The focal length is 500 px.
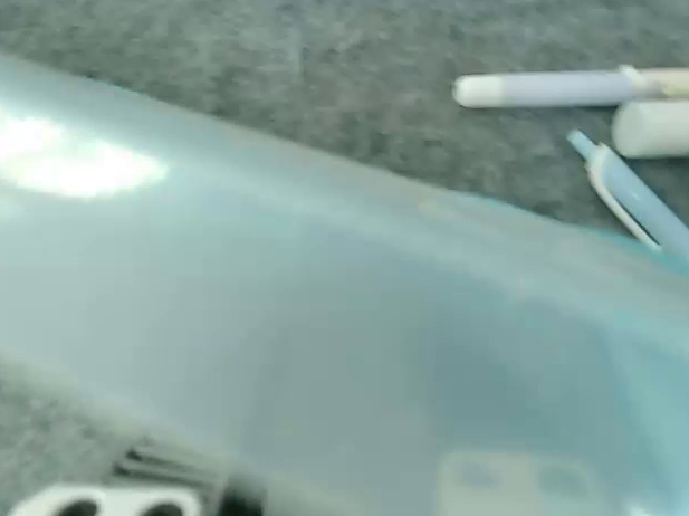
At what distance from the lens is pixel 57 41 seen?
0.642 feet

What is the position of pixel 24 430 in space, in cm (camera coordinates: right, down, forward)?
(-10.5, 5.7, 16.6)

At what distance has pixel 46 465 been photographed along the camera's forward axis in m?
0.163

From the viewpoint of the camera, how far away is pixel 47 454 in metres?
0.164

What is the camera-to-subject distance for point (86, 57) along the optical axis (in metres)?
0.194

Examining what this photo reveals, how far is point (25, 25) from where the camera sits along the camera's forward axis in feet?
0.652

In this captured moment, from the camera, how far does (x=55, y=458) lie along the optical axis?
16.4cm

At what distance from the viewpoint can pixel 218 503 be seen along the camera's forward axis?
0.086m

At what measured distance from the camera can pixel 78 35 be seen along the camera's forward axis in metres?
0.196

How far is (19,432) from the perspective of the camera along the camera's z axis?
165 mm
